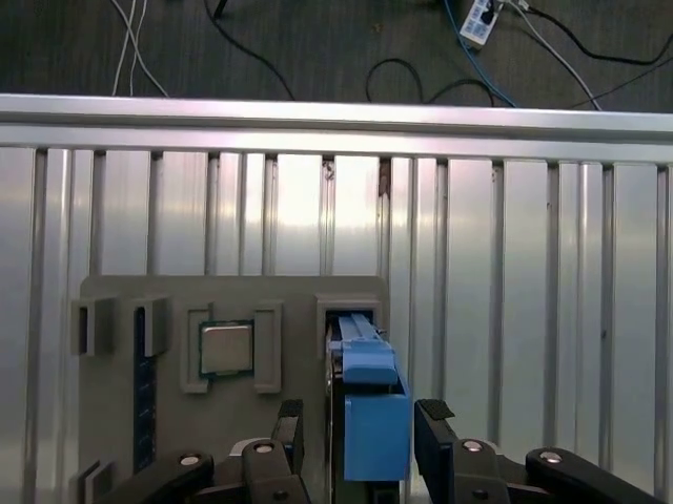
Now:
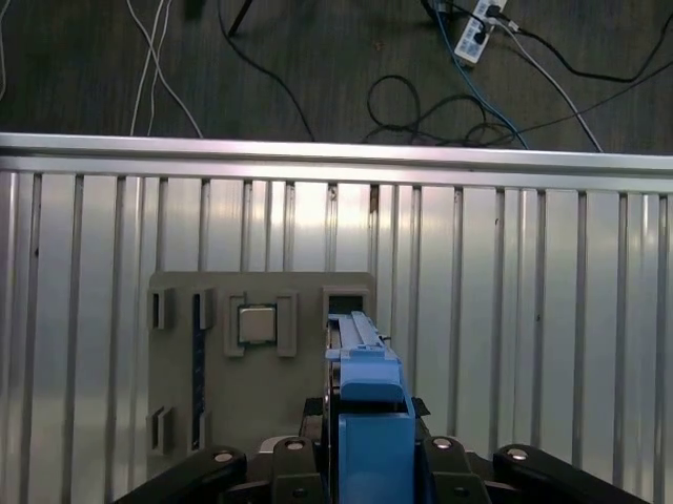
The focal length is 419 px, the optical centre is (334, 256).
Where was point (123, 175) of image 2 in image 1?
[44, 147]
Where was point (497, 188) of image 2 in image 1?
[549, 161]
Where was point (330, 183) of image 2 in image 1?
[325, 156]
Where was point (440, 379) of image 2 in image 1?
[475, 419]
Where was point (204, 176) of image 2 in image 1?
[155, 148]
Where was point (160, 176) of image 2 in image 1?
[95, 149]
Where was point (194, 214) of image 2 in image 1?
[141, 202]
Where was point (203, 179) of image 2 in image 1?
[153, 151]
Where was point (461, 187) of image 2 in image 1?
[500, 160]
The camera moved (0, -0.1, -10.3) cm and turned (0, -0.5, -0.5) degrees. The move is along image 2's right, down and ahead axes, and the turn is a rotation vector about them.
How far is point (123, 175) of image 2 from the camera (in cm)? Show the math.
In image 1: (44, 147)
Lens distortion: small
Corrected for the turn = (44, 147) rotated by (0, 0.5, 0.5) degrees = (50, 145)
Disparity in x = 50 - 123 = -73 px
Pixels from centre = 50 - 334 = -284 px
Depth = (focal length · move right - pixels from centre · move ahead) / disparity = (419 · 0 - (-284) · (-10.3)) / (-73) = (0 - 2925.2) / (-73) = -2925.2 / (-73) = 40.1 cm
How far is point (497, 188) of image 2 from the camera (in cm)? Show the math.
In image 1: (549, 161)
Lens distortion: small
Corrected for the turn = (549, 161) rotated by (0, 0.5, 0.5) degrees = (554, 162)
Disparity in x = 554 - 497 = 57 px
Pixels from centre = 554 - 334 = 220 px
Depth = (focal length · move right - pixels from centre · move ahead) / disparity = (419 · 0 - 220 · (-10.3)) / 57 = (0 - (-2266)) / 57 = 2266 / 57 = 39.8 cm
